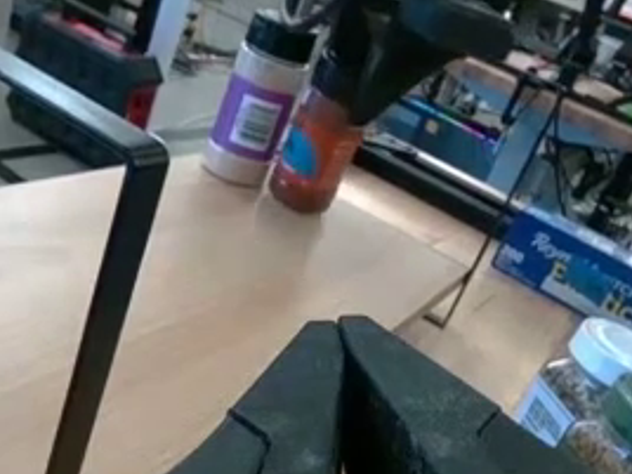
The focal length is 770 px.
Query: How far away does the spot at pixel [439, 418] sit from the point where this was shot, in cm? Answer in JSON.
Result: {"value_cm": 7.3}
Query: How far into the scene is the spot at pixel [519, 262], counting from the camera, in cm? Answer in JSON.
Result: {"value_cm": 67.4}
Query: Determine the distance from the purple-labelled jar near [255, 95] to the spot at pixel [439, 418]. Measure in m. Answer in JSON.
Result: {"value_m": 0.428}
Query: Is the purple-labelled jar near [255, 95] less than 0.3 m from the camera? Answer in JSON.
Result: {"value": false}
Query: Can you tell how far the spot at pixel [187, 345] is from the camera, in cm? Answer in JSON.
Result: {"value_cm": 33.1}
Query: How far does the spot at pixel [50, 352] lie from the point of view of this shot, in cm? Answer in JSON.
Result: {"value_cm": 29.2}
